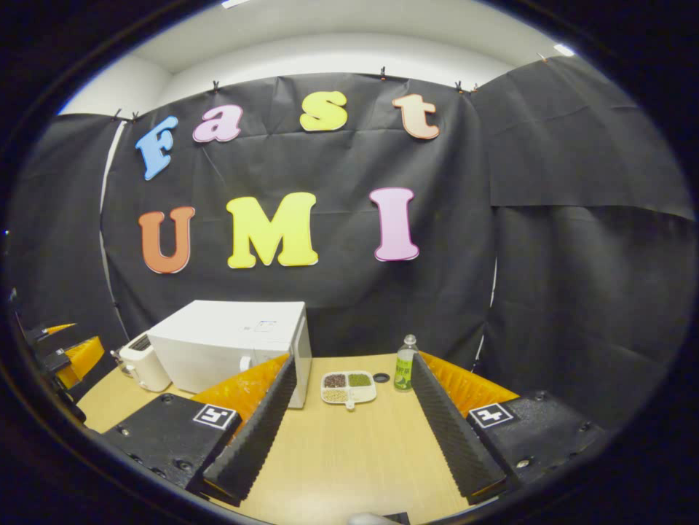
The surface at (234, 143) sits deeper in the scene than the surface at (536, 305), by 16.8 cm.
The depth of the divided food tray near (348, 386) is 59.3 cm.
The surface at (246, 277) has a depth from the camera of 86.5 cm.
